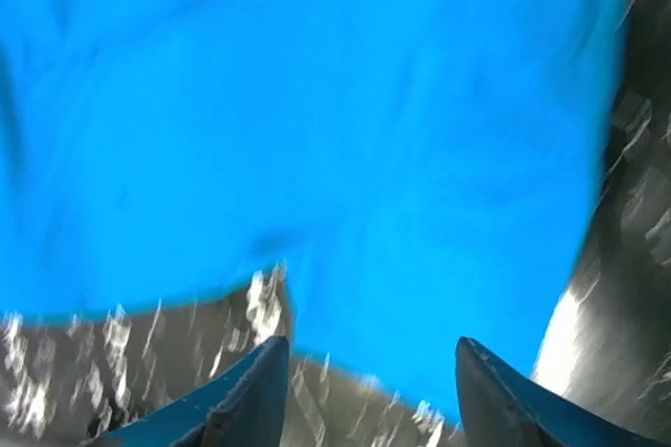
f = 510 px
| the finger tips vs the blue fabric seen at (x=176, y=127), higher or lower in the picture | Lower |
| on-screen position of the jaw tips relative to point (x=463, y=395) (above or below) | Above |
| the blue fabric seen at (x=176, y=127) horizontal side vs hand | Left |
